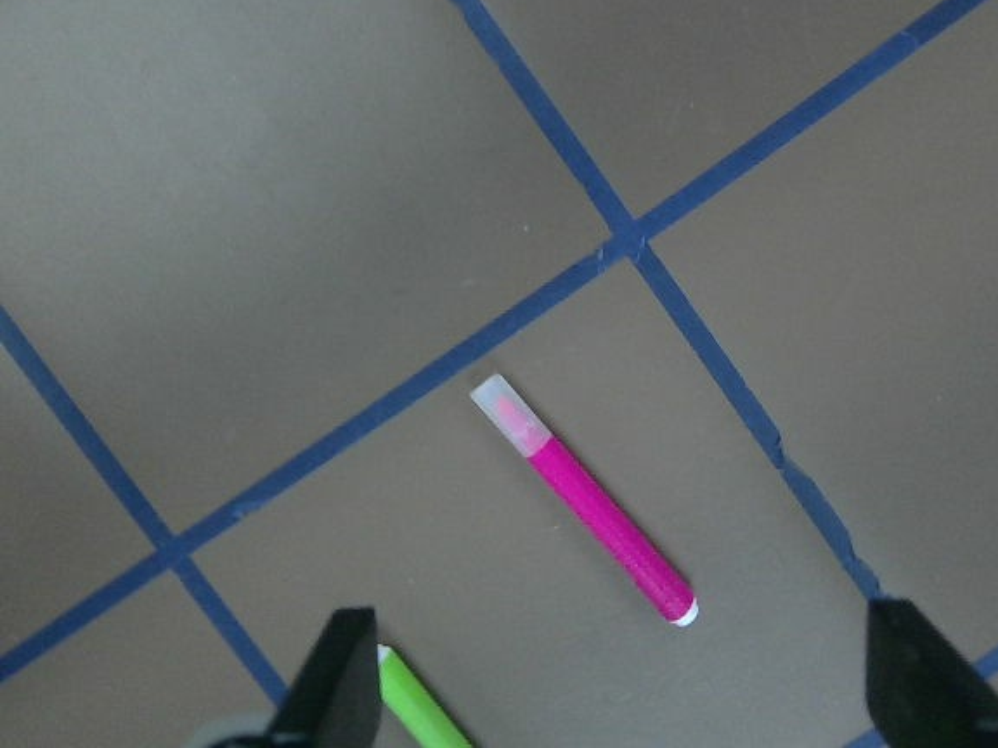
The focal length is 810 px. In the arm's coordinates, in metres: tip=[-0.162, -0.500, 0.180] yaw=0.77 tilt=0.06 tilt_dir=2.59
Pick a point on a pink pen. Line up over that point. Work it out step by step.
Pink pen: at (655, 579)
Spot straight below the gripper: (594, 445)
Gap right in the image ~ 0.024 m
Gap up in the image ~ -0.055 m
Image right, in the arm's axes = (cos(yaw), sin(yaw)) = (cos(0.77), sin(0.77)) = (0.718, 0.696)
Image up, in the arm's axes = (-sin(yaw), cos(yaw)) = (-0.696, 0.718)
Move = gap right * image right + gap up * image up = 0.024 * (0.718, 0.696) + (-0.055) * (-0.696, 0.718) = (0.056, -0.023) m
Goal = tip + move = (-0.162, -0.500) + (0.056, -0.023) = (-0.106, -0.523) m
Distance to move = sqrt(0.056**2 + (-0.023)**2) = 0.061 m
Lined up to begin with (within 0.02 m)? 0.061 >= 0.02, so no
